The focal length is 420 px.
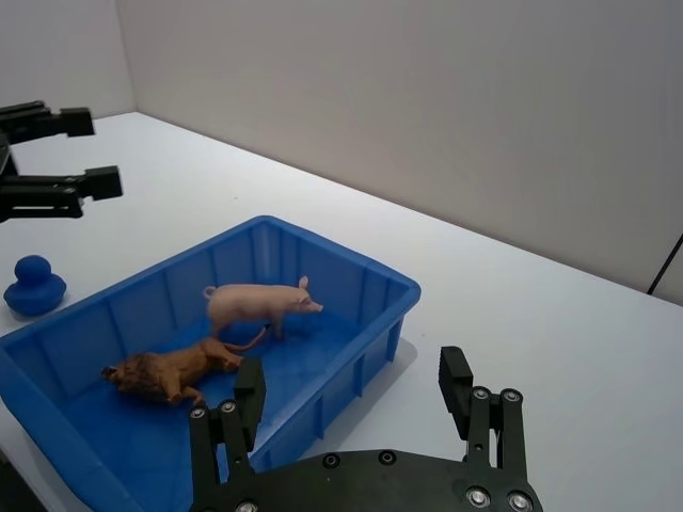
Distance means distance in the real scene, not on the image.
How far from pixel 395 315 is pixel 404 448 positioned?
9.1 centimetres

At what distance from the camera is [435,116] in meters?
0.511

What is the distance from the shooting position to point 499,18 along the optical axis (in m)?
0.428

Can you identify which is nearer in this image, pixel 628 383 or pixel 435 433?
pixel 435 433

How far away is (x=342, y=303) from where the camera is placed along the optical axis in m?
0.379

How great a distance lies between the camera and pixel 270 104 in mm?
657

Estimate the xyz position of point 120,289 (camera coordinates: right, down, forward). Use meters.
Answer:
(-0.160, 0.024, 0.306)

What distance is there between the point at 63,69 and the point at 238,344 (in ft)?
2.276

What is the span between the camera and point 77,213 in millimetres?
243

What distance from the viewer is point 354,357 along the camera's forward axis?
0.879 ft

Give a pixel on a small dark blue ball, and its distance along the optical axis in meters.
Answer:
(34, 286), 0.367 meters

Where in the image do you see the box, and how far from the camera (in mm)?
(352,272), 356 mm

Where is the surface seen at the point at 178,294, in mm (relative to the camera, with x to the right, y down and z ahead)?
(-133, 32, 348)

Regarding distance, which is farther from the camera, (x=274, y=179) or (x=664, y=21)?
(x=274, y=179)

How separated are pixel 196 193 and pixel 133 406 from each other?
1.148 feet

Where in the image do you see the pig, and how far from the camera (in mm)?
(261, 305), 341 mm

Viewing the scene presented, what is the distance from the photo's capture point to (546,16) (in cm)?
40.2

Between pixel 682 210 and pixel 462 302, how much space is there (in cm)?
22.5

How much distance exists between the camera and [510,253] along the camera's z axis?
499mm

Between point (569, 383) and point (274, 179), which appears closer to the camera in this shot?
point (569, 383)
